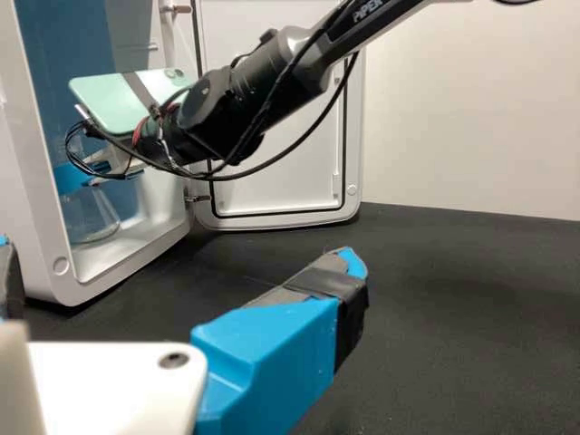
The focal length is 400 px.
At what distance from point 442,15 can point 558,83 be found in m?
0.209

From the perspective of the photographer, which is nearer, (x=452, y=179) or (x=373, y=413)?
(x=373, y=413)

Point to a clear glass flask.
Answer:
(87, 213)

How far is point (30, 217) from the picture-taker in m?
0.389

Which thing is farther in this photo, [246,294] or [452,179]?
[452,179]

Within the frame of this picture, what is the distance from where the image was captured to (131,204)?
0.639 metres

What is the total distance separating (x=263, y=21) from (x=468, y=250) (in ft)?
1.396

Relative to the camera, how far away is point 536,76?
0.645 m

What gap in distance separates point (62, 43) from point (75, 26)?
0.093 ft

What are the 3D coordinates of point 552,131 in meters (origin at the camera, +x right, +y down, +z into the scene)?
(0.423, -0.139, 0.658)

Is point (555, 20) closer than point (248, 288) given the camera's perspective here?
No

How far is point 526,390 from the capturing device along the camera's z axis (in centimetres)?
31.8

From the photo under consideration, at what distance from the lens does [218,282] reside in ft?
1.635

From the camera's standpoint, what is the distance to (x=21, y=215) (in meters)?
0.392

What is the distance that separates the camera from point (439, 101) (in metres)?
0.709

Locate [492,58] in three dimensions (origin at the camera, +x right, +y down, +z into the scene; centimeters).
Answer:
(32.9, -25.9, 66.2)

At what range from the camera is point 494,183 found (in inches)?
27.94

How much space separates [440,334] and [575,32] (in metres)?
0.523
